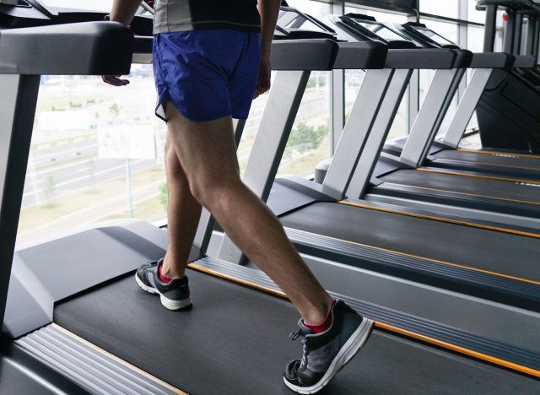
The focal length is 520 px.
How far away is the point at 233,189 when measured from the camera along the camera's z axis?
51.2 inches

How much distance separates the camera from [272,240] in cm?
125

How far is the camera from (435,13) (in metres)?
6.67

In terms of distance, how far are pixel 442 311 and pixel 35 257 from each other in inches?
65.4

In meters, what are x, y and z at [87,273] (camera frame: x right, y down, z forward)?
(-0.73, 0.30, 2.09)

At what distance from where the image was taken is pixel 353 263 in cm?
246

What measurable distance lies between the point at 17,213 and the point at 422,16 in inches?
233

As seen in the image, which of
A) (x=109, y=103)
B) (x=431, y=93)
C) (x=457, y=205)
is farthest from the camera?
(x=431, y=93)

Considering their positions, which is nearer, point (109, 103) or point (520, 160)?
point (109, 103)

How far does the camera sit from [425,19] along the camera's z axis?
259 inches

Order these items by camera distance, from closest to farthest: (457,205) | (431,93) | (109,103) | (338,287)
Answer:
(338,287), (109,103), (457,205), (431,93)

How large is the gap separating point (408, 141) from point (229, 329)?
11.6 feet

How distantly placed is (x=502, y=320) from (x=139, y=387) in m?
1.34

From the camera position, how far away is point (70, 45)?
1158 mm

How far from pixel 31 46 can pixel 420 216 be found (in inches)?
99.6

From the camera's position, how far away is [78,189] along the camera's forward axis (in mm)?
2971

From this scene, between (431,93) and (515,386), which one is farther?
(431,93)

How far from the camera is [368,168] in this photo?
3.73 metres

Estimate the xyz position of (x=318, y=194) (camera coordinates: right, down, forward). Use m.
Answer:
(0.33, -0.02, 3.58)

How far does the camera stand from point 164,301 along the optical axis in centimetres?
183

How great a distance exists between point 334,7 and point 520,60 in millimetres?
2245

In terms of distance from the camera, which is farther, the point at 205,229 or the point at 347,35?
the point at 347,35

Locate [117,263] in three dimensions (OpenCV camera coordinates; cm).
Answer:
(-64, 28, 219)
